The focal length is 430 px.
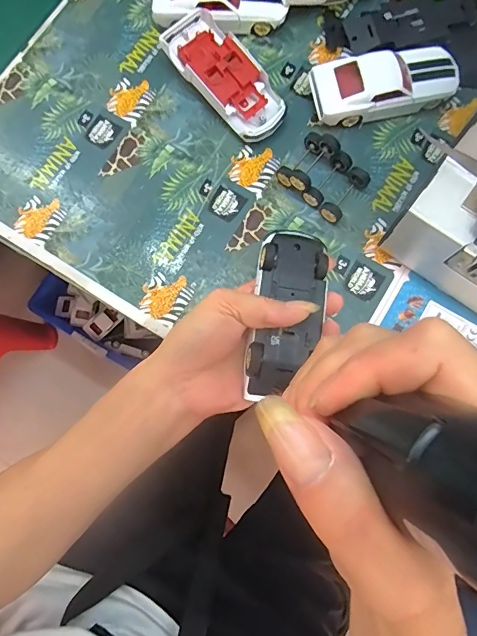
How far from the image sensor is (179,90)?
0.410m

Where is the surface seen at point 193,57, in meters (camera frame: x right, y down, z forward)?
(-0.042, -0.240, 0.387)

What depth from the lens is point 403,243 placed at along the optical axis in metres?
0.373

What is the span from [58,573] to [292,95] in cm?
51.9

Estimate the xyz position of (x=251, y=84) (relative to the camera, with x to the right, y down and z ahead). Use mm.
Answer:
(12, -213, 385)

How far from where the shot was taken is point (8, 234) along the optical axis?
0.391 metres

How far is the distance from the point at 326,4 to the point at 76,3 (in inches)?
10.06

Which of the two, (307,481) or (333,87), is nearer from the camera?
(307,481)

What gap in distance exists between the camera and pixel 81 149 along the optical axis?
406 mm

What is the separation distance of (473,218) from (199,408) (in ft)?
0.761

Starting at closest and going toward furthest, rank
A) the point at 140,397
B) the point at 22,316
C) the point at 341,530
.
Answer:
the point at 341,530 < the point at 140,397 < the point at 22,316

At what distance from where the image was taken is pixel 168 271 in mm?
379

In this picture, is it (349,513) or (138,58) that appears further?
(138,58)

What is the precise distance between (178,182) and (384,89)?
0.200 meters

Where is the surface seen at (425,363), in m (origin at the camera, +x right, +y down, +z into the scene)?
(0.056, 0.013, 0.128)

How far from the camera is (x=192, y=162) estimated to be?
0.398 m

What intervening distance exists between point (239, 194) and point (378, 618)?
0.322 m

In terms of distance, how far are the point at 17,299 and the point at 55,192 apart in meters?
0.776

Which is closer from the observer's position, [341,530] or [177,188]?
[341,530]

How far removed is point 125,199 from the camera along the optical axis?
0.395 meters

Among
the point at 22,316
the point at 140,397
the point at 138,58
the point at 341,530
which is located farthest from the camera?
the point at 22,316

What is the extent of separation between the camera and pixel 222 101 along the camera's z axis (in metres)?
0.380

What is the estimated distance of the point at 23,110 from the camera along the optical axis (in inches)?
16.45
